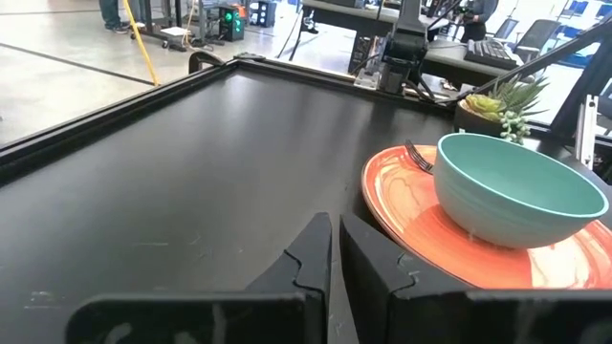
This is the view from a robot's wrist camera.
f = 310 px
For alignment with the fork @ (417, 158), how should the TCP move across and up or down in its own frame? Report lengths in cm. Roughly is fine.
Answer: right by 14, then down by 7
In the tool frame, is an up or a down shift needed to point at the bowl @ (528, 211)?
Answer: down
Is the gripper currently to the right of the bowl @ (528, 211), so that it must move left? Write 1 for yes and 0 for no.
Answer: 0
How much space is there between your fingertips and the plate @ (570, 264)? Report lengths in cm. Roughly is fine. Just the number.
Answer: 31
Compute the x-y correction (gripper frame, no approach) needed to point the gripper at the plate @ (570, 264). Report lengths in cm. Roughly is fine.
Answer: right by 24, then down by 13
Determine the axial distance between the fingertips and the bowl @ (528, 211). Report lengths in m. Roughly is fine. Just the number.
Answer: 0.13
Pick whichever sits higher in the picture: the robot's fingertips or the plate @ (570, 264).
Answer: the robot's fingertips
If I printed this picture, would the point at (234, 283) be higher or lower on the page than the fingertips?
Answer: lower
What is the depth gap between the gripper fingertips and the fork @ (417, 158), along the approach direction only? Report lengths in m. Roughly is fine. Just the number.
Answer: 0.30
